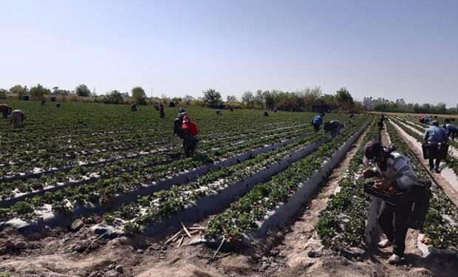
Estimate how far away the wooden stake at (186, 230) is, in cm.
704.7
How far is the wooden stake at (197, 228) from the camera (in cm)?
720.7
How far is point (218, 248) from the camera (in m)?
6.059
